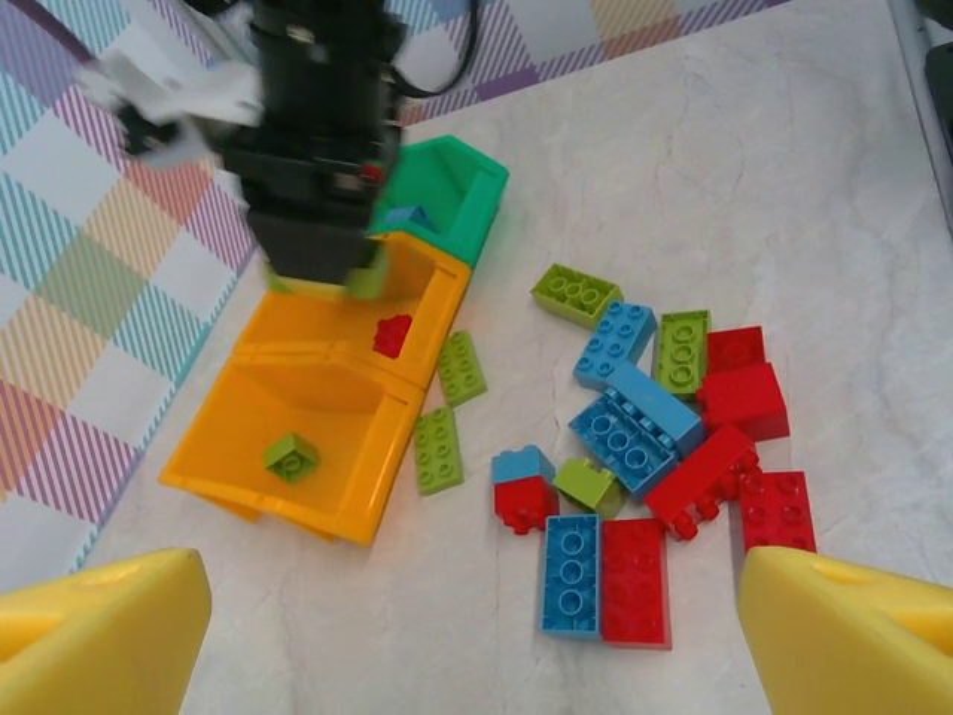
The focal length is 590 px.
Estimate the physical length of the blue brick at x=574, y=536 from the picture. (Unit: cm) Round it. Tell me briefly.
That's around 6 centimetres.

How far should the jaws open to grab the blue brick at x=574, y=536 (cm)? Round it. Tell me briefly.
Roughly 3 centimetres.

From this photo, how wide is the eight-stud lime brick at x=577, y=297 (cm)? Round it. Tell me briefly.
4 centimetres wide.

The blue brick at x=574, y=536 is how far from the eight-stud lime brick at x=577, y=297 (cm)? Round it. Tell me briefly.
My estimate is 18 centimetres.

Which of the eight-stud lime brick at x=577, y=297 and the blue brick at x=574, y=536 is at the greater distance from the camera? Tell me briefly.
The eight-stud lime brick sits farther back.

